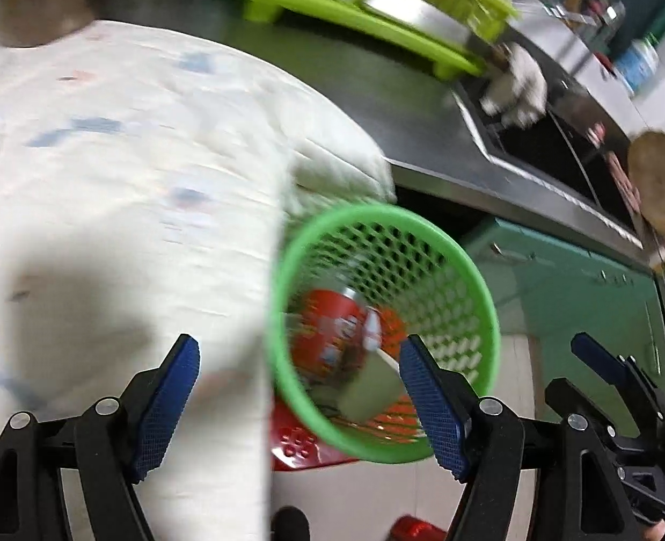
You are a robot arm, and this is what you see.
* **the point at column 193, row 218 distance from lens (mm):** 200
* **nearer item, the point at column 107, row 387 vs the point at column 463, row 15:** point at column 107, row 387
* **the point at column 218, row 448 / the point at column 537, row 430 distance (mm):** 153
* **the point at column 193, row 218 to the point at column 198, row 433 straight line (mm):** 133
